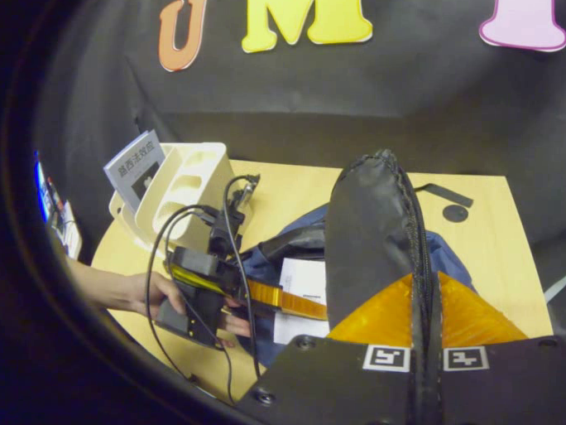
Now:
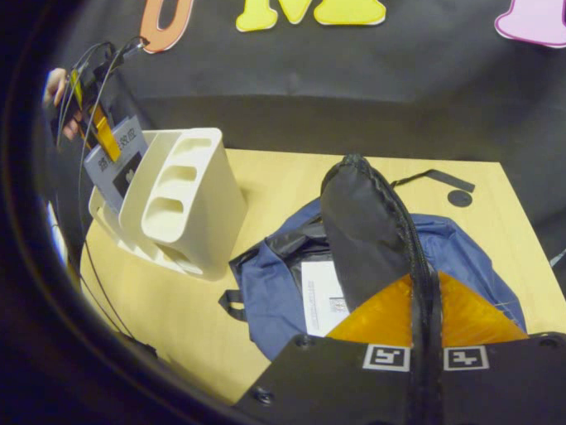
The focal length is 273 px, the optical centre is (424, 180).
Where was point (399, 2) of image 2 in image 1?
[384, 17]
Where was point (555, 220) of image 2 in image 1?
out of view
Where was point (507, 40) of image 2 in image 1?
[494, 47]
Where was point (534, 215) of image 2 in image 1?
[540, 231]
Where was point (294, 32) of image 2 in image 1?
[293, 52]
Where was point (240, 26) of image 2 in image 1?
[246, 48]
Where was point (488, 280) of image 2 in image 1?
hidden
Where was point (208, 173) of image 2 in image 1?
[211, 182]
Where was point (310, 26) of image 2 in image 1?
[306, 45]
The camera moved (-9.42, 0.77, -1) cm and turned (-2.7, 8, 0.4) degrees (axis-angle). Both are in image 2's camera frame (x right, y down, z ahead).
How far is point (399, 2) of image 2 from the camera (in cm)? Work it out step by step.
Same point in image 1: (384, 17)
Lens distortion: too large to triangulate
Estimated depth ≈ 42.5 cm
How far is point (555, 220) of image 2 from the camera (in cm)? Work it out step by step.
Same point in image 1: out of view, so can't triangulate
Estimated depth ≈ 81.0 cm
